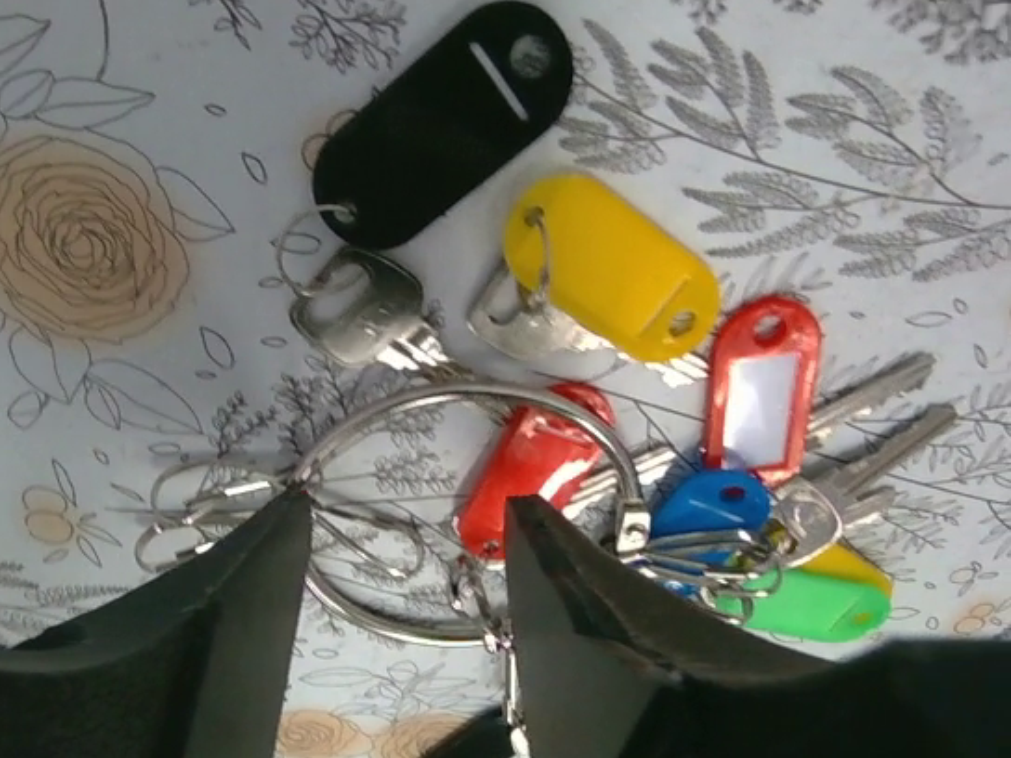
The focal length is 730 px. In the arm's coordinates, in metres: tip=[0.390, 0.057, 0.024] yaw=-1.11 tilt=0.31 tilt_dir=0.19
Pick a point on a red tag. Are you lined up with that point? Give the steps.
Red tag: pixel (764, 357)
Spot straight below the gripper: (397, 461)
Gap right in the image ≈ 0.076 m
Gap up in the image ≈ 0.026 m
Image right, in the arm's axes = (cos(yaw), sin(yaw)) = (cos(-1.11), sin(-1.11)) = (0.445, -0.896)
Image up, in the arm's axes = (-sin(yaw), cos(yaw)) = (0.896, 0.445)
Move = gap right * image right + gap up * image up = 0.076 * (0.445, -0.896) + 0.026 * (0.896, 0.445) = (0.057, -0.057) m
Target = tip + move = (0.390, 0.057) + (0.057, -0.057) = (0.447, 0.000) m
Length of the move = sqrt(0.057^2 + (-0.057)^2) = 0.081 m
Lined up (within 0.02 m)? 0.081 >= 0.02, so no
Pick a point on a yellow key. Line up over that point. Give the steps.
Yellow key: pixel (642, 292)
Spot straight below the gripper: (397, 461)
Gap right in the image ≈ 0.046 m
Gap up in the image ≈ 0.042 m
Image right, in the arm's axes = (cos(yaw), sin(yaw)) = (cos(-1.11), sin(-1.11)) = (0.445, -0.896)
Image up, in the arm's axes = (-sin(yaw), cos(yaw)) = (0.896, 0.445)
Move = gap right * image right + gap up * image up = 0.046 * (0.445, -0.896) + 0.042 * (0.896, 0.445) = (0.058, -0.023) m
Target = tip + move = (0.390, 0.057) + (0.058, -0.023) = (0.448, 0.034) m
Length of the move = sqrt(0.058^2 + (-0.023)^2) = 0.062 m
Lined up to begin with (within 0.02 m)? 0.062 >= 0.02, so no
